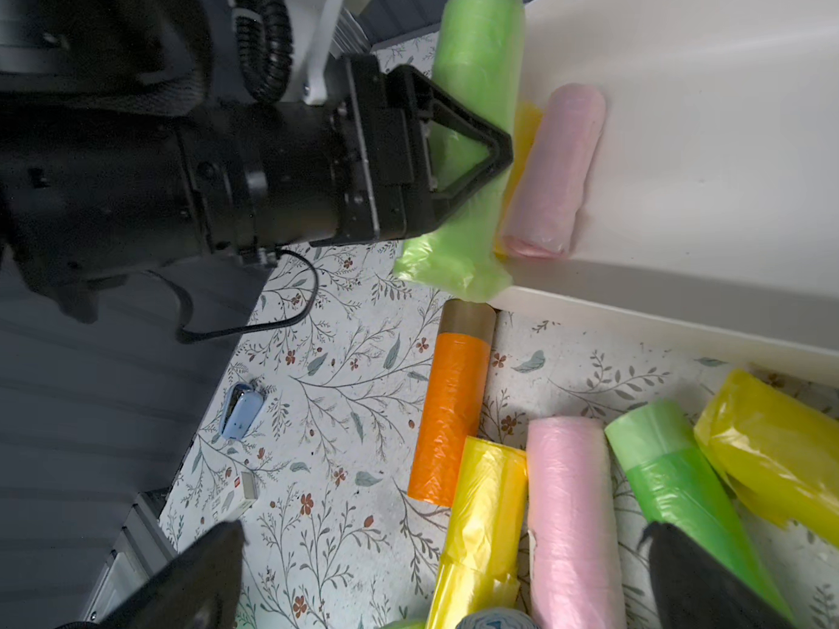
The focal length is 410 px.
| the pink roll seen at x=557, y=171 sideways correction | right by 0.081 meters |
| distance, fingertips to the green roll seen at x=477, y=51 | 0.212 meters |
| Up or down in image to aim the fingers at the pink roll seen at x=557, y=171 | up |
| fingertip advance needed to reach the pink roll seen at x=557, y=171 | 0.268 meters |
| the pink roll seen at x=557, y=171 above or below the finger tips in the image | above |
